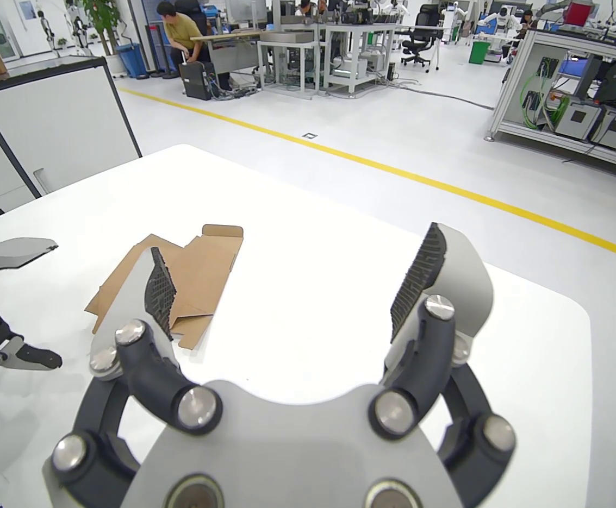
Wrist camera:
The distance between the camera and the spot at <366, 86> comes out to 3.73 m.
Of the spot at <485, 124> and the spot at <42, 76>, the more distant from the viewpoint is the spot at <485, 124>.
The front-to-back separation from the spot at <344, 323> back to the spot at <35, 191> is 0.38 m.
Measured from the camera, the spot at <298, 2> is 3.85 m away.
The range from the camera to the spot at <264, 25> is 3.52 m.
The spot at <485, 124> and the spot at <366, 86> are 1.84 m apart.
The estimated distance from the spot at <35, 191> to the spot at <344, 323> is 1.02 m.
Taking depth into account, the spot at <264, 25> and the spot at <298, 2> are 0.95 m apart.
